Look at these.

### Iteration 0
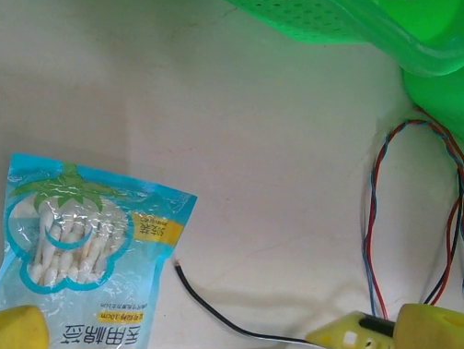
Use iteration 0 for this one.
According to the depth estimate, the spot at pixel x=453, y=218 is 40 centimetres from the camera.

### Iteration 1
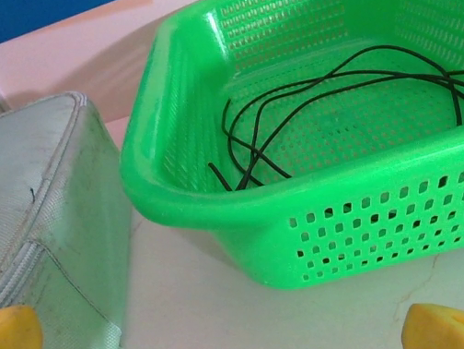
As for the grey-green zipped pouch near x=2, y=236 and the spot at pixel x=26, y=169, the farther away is the spot at pixel x=26, y=169.
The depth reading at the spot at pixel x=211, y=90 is 42 centimetres.
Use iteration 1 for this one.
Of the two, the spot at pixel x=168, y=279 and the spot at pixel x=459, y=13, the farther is the spot at pixel x=459, y=13.
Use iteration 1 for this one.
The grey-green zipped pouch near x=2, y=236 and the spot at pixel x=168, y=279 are 10 centimetres apart.
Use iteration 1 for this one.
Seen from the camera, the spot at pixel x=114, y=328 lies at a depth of 19 centimetres.
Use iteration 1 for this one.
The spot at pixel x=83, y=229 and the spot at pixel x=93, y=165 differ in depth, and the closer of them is the spot at pixel x=83, y=229.
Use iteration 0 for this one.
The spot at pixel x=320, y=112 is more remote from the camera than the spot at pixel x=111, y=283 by 10 centimetres.
